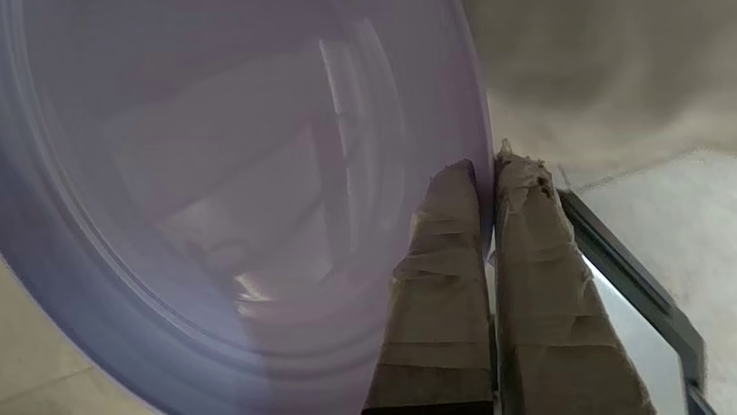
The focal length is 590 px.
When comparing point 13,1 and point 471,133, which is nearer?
point 471,133

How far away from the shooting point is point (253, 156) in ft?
0.684

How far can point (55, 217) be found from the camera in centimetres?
22.6

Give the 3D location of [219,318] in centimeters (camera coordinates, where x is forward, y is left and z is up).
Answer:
(22.5, 5.4, -4.1)

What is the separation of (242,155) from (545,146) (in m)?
0.104

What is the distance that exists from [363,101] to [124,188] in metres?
0.104

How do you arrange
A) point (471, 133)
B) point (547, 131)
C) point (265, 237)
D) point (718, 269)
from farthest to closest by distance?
point (718, 269)
point (265, 237)
point (547, 131)
point (471, 133)

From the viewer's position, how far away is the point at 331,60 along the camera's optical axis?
0.180 meters

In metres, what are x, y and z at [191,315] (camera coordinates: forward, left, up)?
(0.228, 0.065, -0.040)

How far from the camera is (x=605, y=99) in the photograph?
166mm

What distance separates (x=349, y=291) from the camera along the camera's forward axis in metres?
0.201

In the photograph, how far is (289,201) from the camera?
20.7cm

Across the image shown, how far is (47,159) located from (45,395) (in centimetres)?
134.3

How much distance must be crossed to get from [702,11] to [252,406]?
18.3cm

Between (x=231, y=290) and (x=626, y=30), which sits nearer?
(x=626, y=30)

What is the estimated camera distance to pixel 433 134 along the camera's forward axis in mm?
161

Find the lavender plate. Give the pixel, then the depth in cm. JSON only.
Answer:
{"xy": [191, 150], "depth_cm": 21.8}

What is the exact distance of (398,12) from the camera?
15.5 centimetres
